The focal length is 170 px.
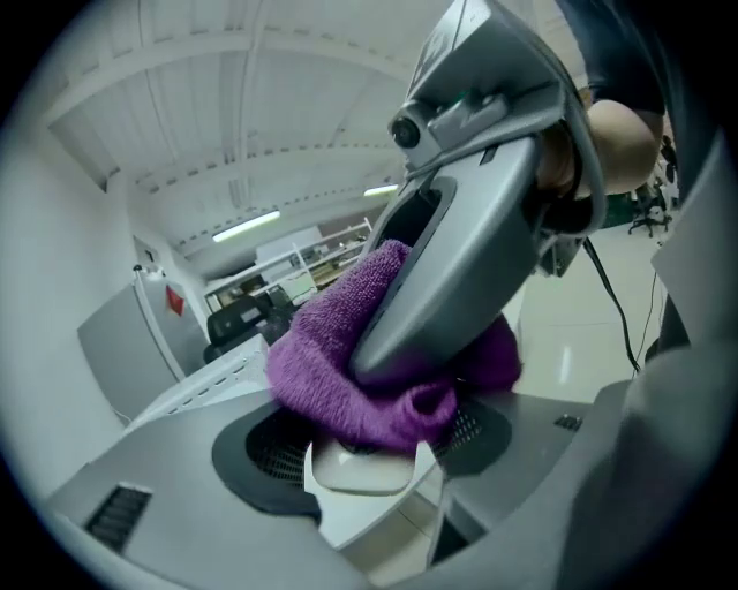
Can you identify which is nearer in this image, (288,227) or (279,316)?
(279,316)

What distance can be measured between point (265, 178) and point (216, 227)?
1.456 m

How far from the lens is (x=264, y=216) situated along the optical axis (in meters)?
2.570

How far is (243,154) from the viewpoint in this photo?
1568 mm

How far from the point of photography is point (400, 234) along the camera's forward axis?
11.6cm

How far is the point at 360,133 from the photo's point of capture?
2199 millimetres

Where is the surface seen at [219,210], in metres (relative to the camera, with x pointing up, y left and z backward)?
(1.375, 2.457, -2.258)

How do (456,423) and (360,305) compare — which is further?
(360,305)

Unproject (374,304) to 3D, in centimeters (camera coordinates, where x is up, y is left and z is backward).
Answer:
(-0.6, -0.4, -7.6)

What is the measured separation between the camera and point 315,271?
3586mm

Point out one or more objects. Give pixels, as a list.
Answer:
- cloth [346, 375]
- white remote control [360, 468]

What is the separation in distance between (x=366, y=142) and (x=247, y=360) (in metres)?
3.529

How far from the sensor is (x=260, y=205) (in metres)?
2.905

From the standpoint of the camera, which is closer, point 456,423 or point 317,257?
point 456,423

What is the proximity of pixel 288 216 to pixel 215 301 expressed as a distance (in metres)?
2.506

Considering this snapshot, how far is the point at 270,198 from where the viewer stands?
2.871 m

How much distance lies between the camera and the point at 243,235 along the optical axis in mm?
3276

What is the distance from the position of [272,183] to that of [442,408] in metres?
3.475
